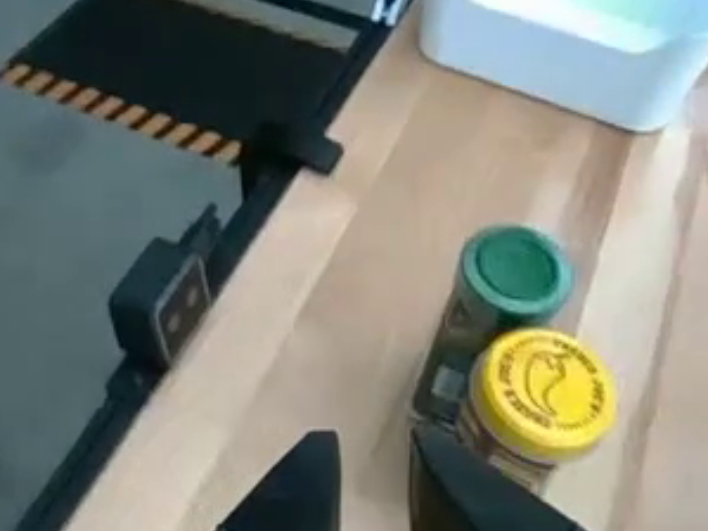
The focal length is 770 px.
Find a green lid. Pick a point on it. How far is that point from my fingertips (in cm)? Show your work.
Where the fingertips would meet: at (371, 458), depth ≈ 10.9 cm
Green lid: at (517, 271), depth ≈ 30.0 cm
Ahead = object depth - fingertip depth = 30.0 - 10.9 = 19.1 cm
Right of the fingertips ≈ 7.6 cm
Down from the fingertips ≈ -4.0 cm
Total distance = √(ahead² + right² + down²) = √(19.1² + 7.6² + (-4.0)²) = 20.9 cm
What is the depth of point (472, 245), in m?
0.307
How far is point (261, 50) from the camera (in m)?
1.840
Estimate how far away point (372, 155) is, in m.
0.488
